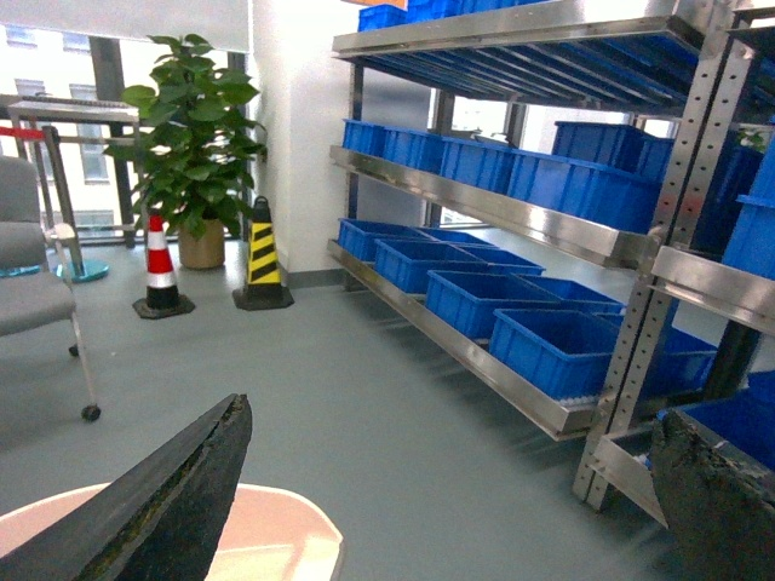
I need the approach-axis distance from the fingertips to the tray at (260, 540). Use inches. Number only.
3.2
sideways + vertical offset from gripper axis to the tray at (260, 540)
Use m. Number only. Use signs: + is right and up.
-0.082, -0.170
